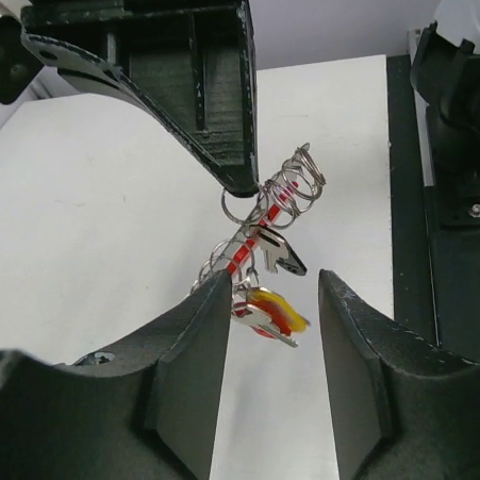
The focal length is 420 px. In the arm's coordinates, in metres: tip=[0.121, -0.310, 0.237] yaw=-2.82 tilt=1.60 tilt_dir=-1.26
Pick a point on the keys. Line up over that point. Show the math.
Keys: pixel (267, 311)
Spot straight below the gripper: (342, 443)
Error right in the picture ≈ -0.018 m
Error up in the picture ≈ 0.023 m
Picture right, in the arm's axes = (cos(yaw), sin(yaw)) = (cos(-2.82), sin(-2.82)) = (-0.949, -0.316)
Picture up, in the arm's axes = (-sin(yaw), cos(yaw)) = (0.316, -0.949)
Move = error right × picture right + error up × picture up = -0.018 × (-0.949, -0.316) + 0.023 × (0.316, -0.949) = (0.024, -0.016) m
New position = tip + move = (0.121, -0.310) + (0.024, -0.016) = (0.145, -0.326) m
Length of the move = √(0.024² + (-0.016)²) = 0.029 m
Lined up before the move (within 0.02 m)? 0.029 ≥ 0.02, so no
